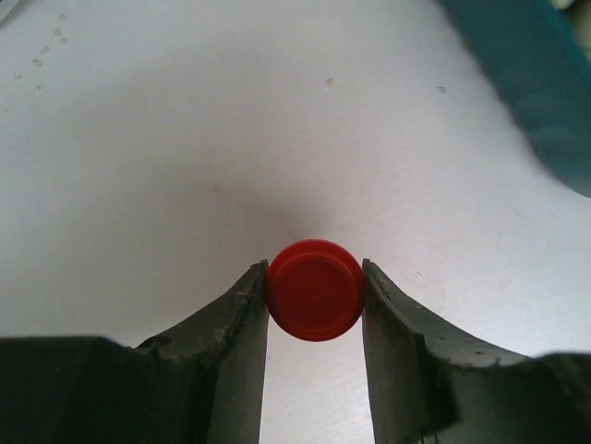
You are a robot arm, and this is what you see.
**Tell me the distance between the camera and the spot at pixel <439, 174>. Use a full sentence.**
The range from the camera to the spot at pixel <439, 174> is 7.1 in.

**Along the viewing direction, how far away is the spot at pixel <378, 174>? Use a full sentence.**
The spot at pixel <378, 174> appears at a camera distance of 7.1 in.

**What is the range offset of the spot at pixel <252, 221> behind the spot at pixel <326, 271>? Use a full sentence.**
The difference in camera distance, the spot at pixel <252, 221> minus the spot at pixel <326, 271>, is 2.5 in.

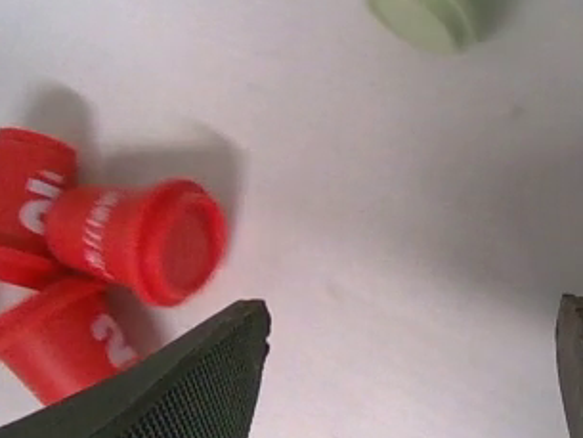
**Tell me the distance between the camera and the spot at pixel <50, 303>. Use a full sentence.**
The range from the camera to the spot at pixel <50, 303> is 8.2 in.

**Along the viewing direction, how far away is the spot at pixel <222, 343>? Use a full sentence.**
The spot at pixel <222, 343> appears at a camera distance of 4.8 in.

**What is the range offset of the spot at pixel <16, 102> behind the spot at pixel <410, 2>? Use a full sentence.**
The difference in camera distance, the spot at pixel <16, 102> minus the spot at pixel <410, 2>, is 2.3 in.

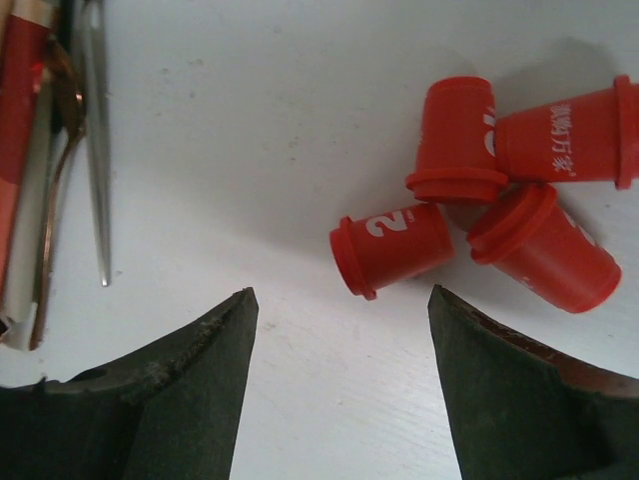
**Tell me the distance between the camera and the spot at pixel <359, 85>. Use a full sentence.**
The range from the camera to the spot at pixel <359, 85> is 6.8 in.

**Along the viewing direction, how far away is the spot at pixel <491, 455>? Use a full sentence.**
The spot at pixel <491, 455> appears at a camera distance of 3.5 in.

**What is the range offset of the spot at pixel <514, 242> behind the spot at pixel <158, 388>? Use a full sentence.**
The difference in camera distance, the spot at pixel <514, 242> minus the spot at pixel <158, 388>, is 2.3 in.

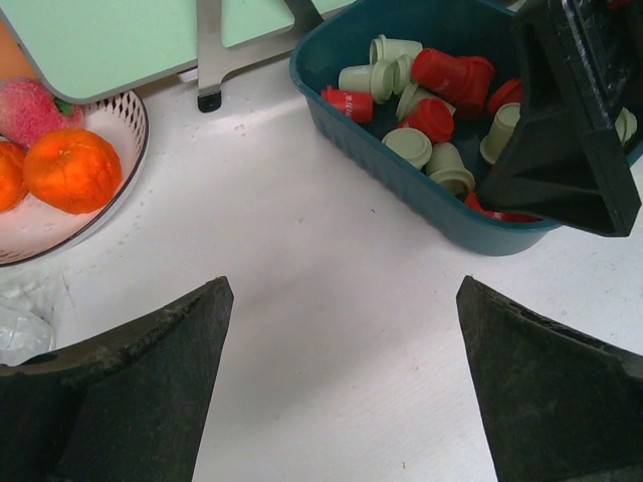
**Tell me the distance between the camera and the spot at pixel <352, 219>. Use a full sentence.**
The range from the camera to the spot at pixel <352, 219> is 12.2 in.

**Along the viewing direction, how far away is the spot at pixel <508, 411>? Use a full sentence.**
The spot at pixel <508, 411> appears at a camera distance of 4.0 in.

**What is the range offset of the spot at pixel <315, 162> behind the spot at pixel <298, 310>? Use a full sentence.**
The difference in camera distance, the spot at pixel <315, 162> minus the spot at pixel <298, 310>, is 2.3 in.

